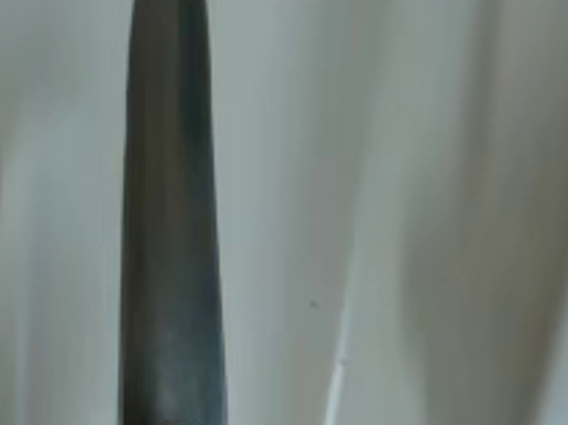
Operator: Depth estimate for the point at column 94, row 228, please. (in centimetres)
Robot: 13.2 centimetres
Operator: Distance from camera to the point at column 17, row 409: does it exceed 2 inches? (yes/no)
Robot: Yes
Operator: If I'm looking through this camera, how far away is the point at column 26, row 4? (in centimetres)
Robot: 12.3 centimetres
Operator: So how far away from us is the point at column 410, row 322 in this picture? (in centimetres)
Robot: 14.1 centimetres
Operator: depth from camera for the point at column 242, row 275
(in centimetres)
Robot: 13.6 centimetres
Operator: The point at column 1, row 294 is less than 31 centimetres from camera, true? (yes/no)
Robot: Yes
